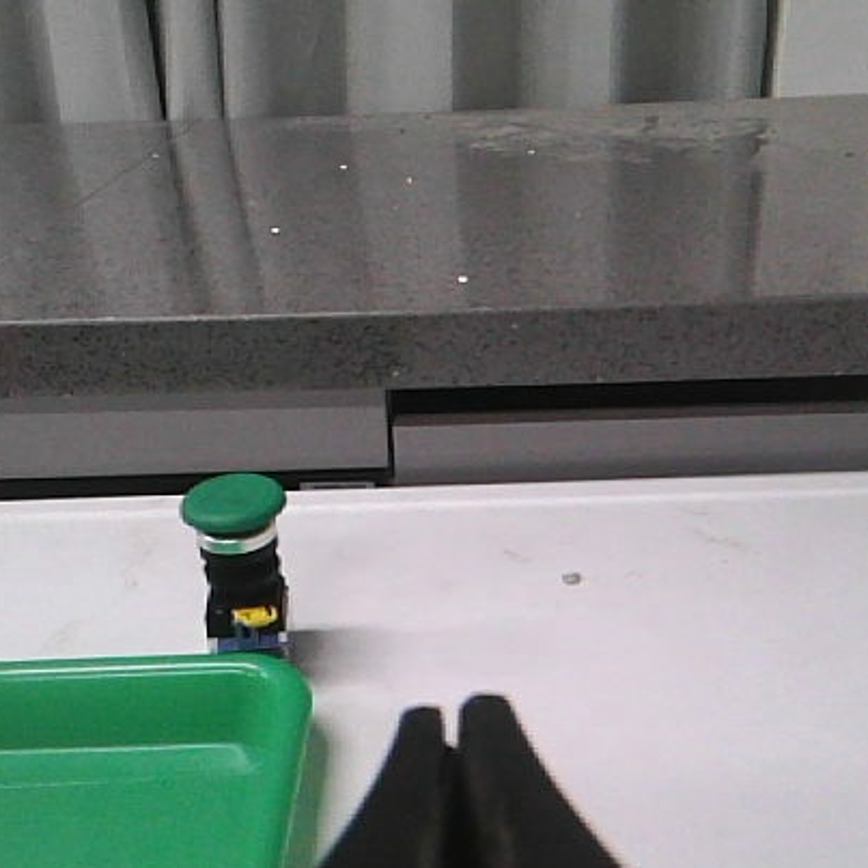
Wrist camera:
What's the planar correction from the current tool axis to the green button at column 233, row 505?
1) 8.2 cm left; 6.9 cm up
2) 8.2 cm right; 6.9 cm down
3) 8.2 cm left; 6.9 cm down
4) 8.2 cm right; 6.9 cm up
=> 3
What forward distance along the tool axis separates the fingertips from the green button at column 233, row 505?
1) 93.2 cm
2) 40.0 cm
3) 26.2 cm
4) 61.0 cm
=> 3
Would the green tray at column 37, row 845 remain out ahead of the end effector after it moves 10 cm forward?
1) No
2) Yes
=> 2
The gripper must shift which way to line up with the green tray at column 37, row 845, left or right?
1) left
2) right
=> 1
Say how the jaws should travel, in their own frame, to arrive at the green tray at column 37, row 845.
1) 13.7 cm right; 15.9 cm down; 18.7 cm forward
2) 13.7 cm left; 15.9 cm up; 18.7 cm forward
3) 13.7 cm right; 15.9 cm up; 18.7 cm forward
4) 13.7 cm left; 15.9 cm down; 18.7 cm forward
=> 4
